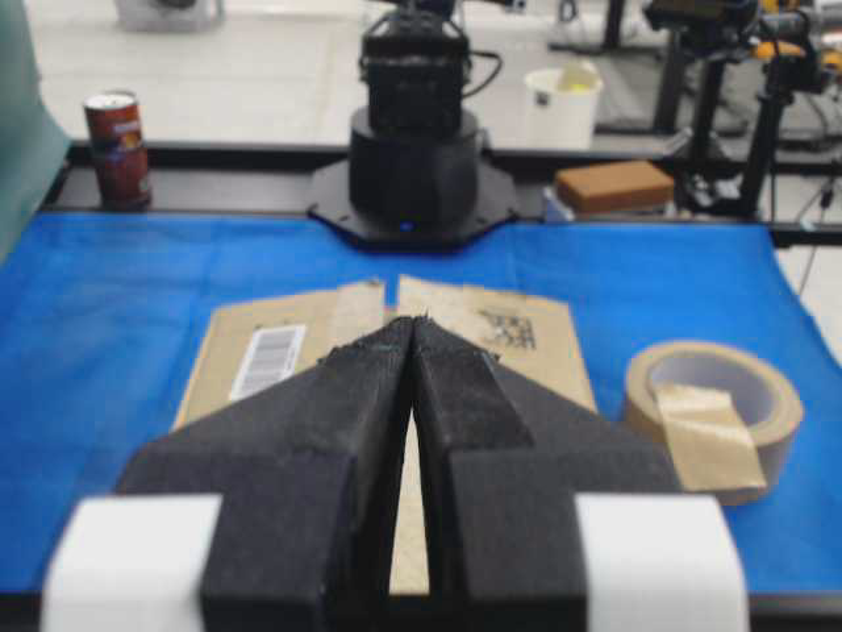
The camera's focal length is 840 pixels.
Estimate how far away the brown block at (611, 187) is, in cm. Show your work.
Physical span ≈ 11.5 cm
Edges: (558, 193), (673, 181)
Span in pixels = √((673 - 558)² + (193 - 181)²) = 116 px
Depth = focal length × physical span / span in pixels = 840 × 11.5 / 116 = 83.3 cm
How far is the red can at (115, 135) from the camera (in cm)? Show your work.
Physical span ≈ 11.6 cm
Edges: (109, 92), (127, 209)
Span in pixels = √((127 - 109)² + (209 - 92)²) = 118 px
Depth = focal length × physical span / span in pixels = 840 × 11.6 / 118 = 82.6 cm
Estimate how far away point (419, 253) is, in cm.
73.5
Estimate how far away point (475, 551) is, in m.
0.065
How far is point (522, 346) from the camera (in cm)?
43.4
